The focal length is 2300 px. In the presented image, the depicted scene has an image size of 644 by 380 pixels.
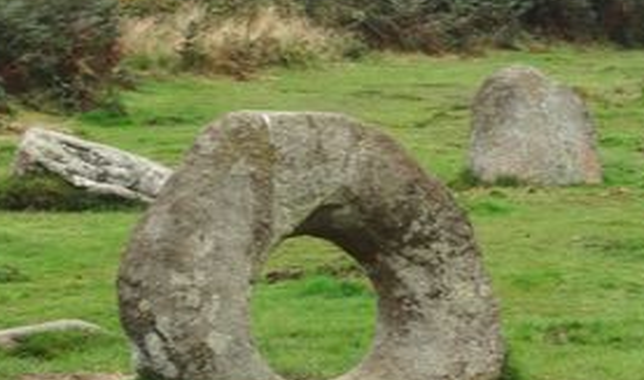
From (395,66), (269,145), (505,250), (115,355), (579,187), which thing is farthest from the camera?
(395,66)

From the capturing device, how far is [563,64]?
4720cm

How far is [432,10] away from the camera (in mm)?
48947

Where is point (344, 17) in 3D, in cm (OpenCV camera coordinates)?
(45, -350, 4690)

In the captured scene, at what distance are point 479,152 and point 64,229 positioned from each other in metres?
6.12

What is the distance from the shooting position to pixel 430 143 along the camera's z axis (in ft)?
110

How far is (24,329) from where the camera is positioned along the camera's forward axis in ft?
61.8

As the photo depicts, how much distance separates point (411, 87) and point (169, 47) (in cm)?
437

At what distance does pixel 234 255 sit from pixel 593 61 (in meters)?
33.5

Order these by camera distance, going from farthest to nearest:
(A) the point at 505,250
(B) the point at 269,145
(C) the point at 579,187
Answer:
(C) the point at 579,187, (A) the point at 505,250, (B) the point at 269,145

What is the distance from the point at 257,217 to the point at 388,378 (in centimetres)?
172

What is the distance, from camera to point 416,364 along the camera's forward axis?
1611cm

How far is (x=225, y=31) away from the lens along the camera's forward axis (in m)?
42.6

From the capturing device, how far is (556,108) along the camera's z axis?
29280 millimetres

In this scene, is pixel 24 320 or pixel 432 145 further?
pixel 432 145

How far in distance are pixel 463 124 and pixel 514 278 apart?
13823 mm

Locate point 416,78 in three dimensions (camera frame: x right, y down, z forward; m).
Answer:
(1.76, -2.09, 42.95)

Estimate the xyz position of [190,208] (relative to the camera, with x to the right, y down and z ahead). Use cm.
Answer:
(-85, 12, 1499)

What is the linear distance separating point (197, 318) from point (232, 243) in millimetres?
535

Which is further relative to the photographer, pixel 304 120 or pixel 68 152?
pixel 68 152

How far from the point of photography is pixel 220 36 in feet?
139

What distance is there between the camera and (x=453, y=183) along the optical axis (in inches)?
1154

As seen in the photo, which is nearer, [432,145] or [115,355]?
[115,355]
